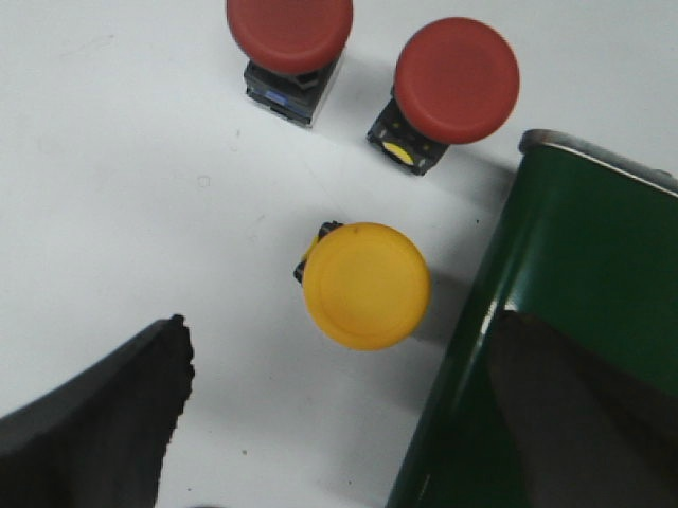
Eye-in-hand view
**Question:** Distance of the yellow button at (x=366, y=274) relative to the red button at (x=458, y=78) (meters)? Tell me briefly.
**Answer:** ~0.066 m

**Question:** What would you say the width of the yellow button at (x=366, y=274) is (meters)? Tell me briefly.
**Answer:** Maybe 0.038 m.

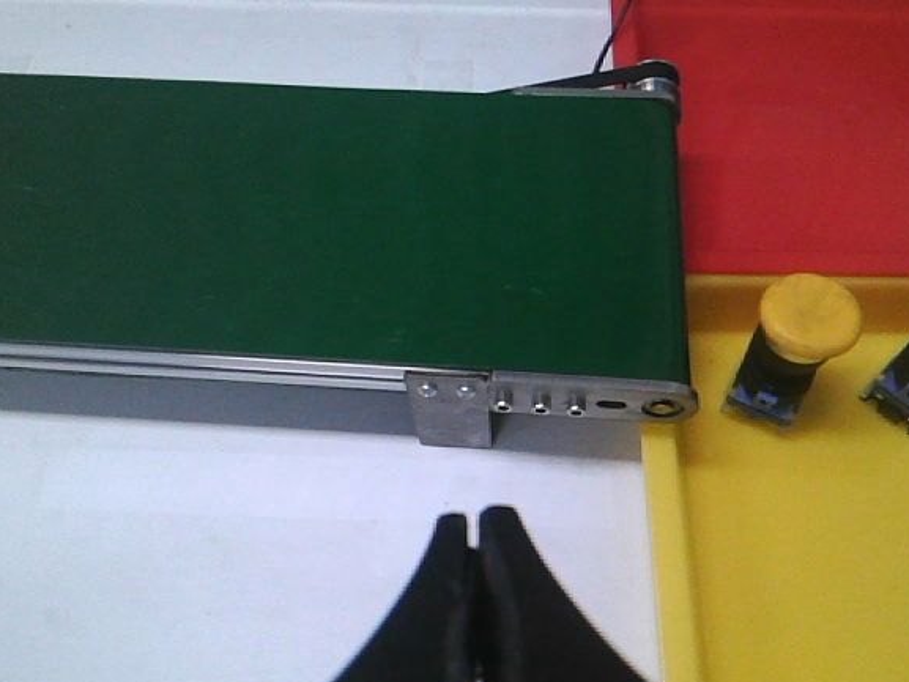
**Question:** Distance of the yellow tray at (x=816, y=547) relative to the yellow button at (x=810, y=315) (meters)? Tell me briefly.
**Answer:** ~0.103 m

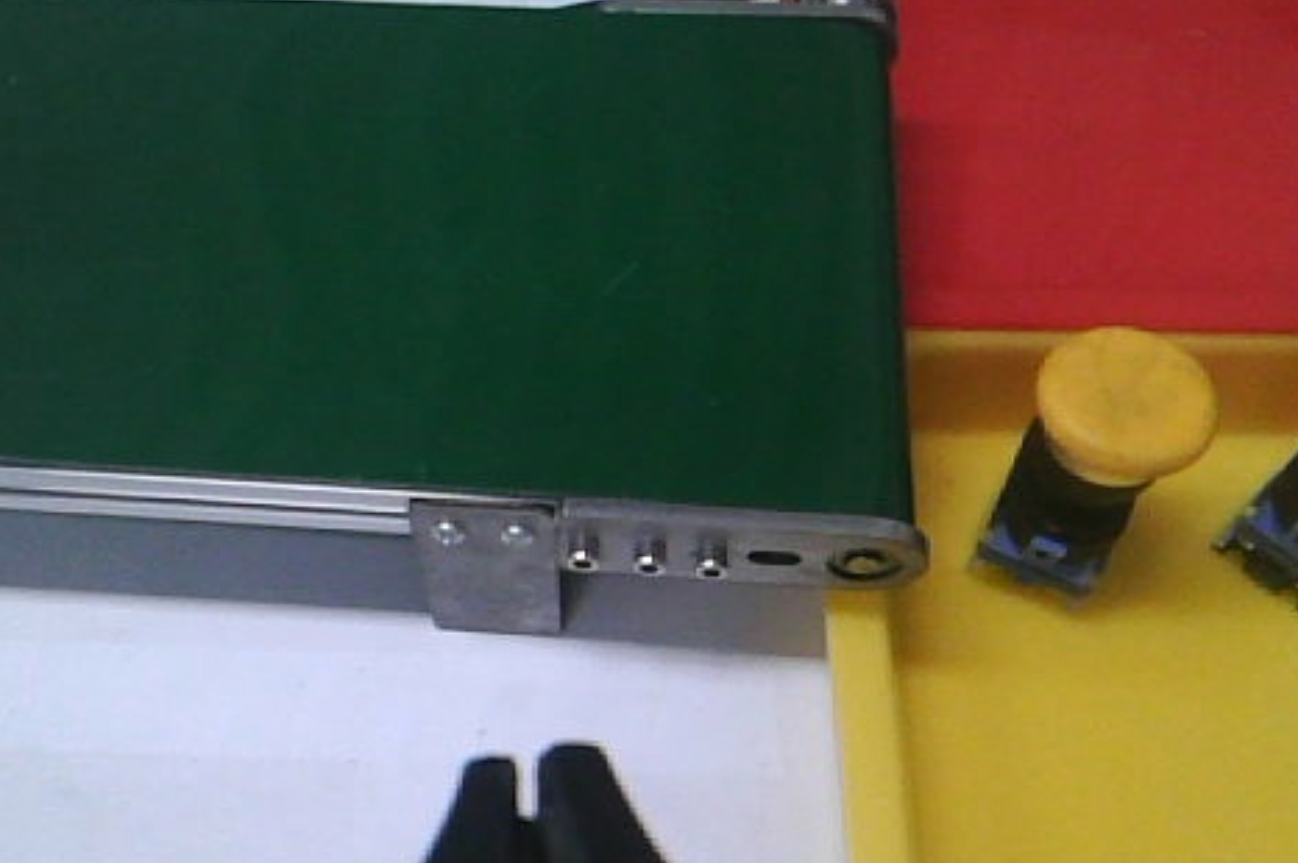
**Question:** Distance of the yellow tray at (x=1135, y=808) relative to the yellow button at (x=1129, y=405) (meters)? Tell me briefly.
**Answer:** ~0.103 m

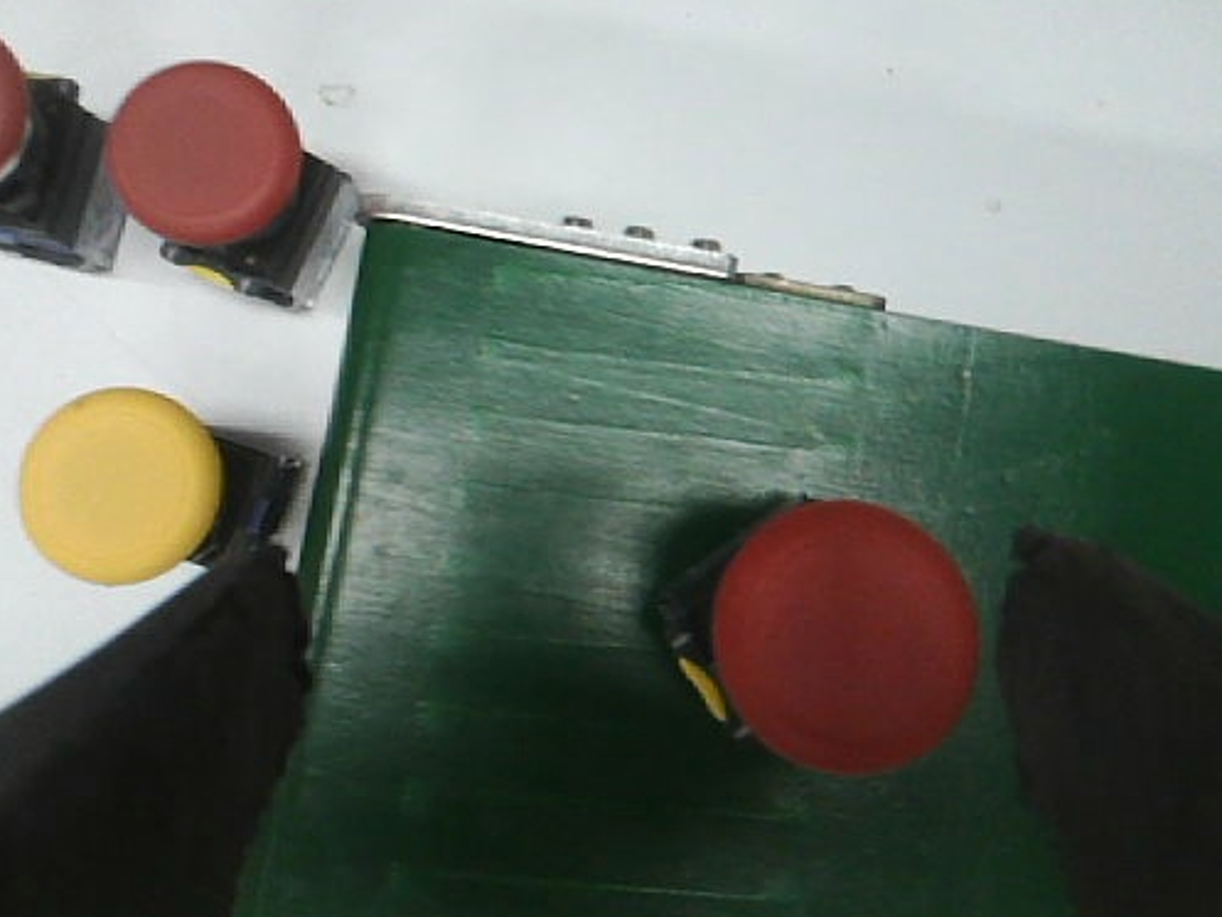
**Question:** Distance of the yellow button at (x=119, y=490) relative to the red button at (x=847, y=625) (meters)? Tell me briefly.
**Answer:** ~0.146 m

